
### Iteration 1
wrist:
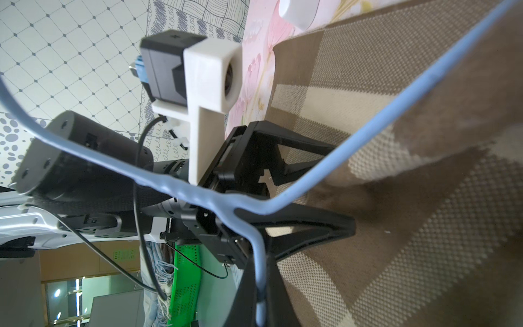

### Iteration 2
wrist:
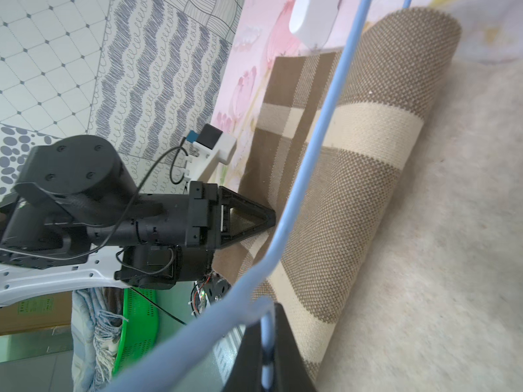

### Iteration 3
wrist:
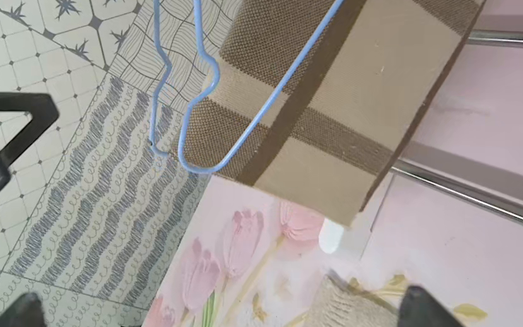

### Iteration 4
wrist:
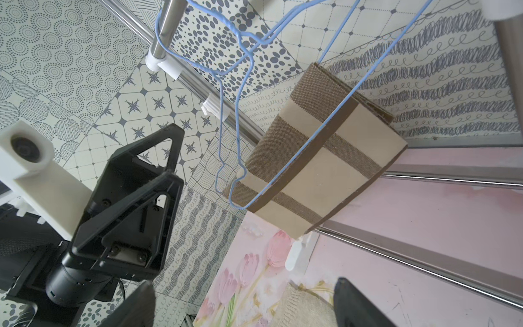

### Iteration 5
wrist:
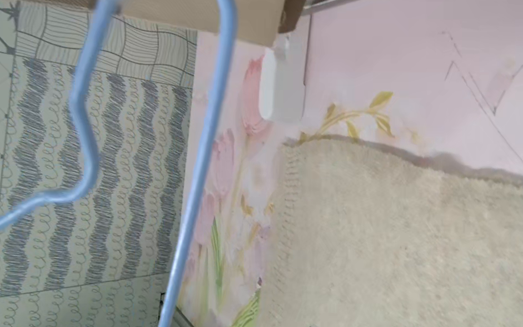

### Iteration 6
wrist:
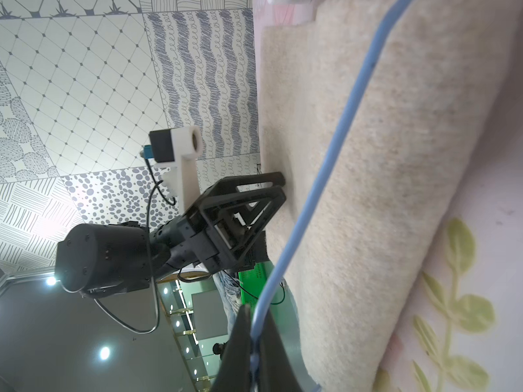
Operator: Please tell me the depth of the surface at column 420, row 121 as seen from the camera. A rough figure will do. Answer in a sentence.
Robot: The depth of the surface at column 420, row 121 is 3 inches.
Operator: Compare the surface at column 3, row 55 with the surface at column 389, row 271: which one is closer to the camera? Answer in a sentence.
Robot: In the comparison between the surface at column 3, row 55 and the surface at column 389, row 271, the closer to the camera is the surface at column 389, row 271.
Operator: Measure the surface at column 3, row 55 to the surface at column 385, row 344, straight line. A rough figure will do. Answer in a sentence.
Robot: Measured in 3D, the distance from the surface at column 3, row 55 to the surface at column 385, row 344 is 34 inches.
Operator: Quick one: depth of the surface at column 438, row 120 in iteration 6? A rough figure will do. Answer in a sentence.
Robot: The camera is separated from the surface at column 438, row 120 in iteration 6 by 3 inches.
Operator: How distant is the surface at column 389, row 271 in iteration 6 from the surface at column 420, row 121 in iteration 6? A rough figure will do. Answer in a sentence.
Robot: The estimated distance from the surface at column 389, row 271 in iteration 6 to the surface at column 420, row 121 in iteration 6 is 3 inches.
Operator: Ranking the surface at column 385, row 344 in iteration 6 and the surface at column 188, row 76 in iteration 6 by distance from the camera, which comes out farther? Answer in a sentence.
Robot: Looking at the surface at column 385, row 344 in iteration 6 and the surface at column 188, row 76 in iteration 6, the one further back is the surface at column 188, row 76 in iteration 6.
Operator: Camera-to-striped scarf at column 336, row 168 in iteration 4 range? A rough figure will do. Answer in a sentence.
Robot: The scene depth at the striped scarf at column 336, row 168 in iteration 4 is 16 inches.
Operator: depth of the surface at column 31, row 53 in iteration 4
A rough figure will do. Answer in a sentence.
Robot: Looking through the camera, the surface at column 31, row 53 in iteration 4 is about 21 inches away.
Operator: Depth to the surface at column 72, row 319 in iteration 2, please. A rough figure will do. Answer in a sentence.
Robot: The depth of the surface at column 72, row 319 in iteration 2 is 27 inches.
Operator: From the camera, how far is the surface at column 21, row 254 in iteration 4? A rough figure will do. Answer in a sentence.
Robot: Relative to the camera, the surface at column 21, row 254 in iteration 4 sits at a depth of 7 inches.
